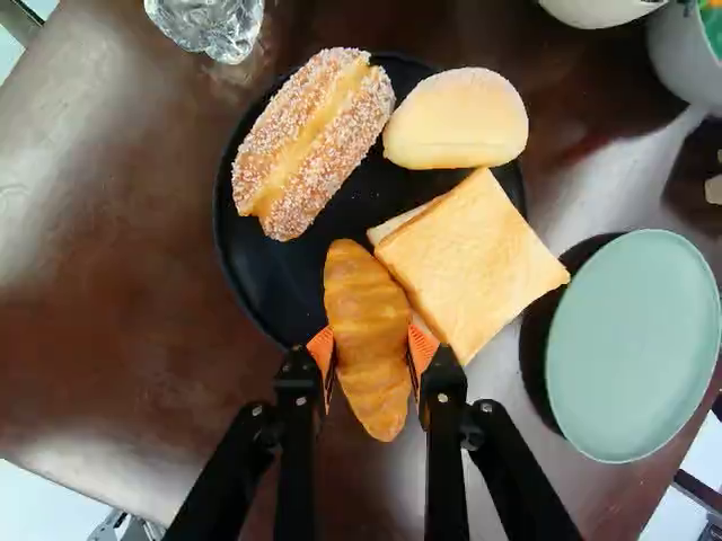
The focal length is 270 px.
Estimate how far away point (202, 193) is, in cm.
19.8
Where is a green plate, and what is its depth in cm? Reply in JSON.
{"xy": [633, 351], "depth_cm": 28.8}
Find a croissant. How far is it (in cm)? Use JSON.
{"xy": [368, 306], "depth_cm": 16.8}
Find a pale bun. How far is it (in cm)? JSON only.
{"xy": [458, 118], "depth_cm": 17.7}
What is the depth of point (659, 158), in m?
0.28
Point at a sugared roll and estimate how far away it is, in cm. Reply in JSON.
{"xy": [310, 140], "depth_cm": 15.5}
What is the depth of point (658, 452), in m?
0.32
